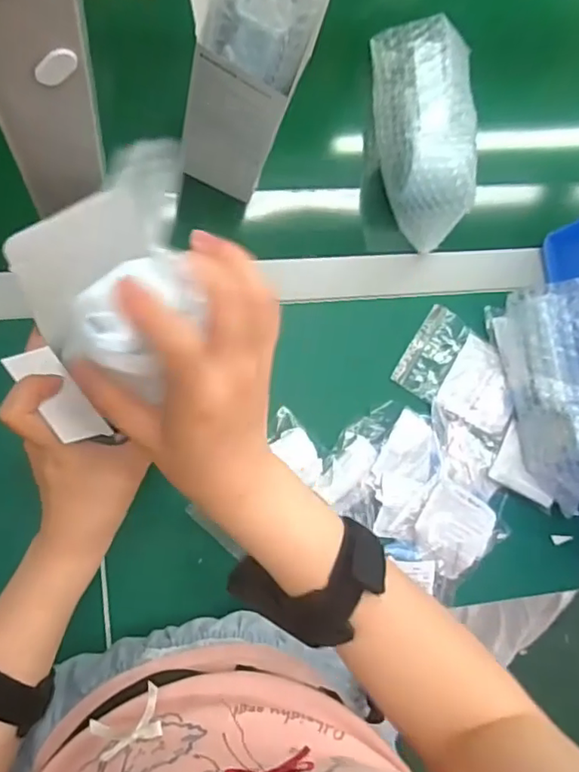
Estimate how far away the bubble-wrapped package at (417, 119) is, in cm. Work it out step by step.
Opposite edges: (418, 19), (429, 252)
True size ≈ 21.0 cm
Apparent size = √((429 - 418)² + (252 - 19)²) = 233 px
Focal length ≈ 560 px
Distance from the camera = focal length · true size / apparent size = 560 · 21.0 / 233 = 50.5 cm
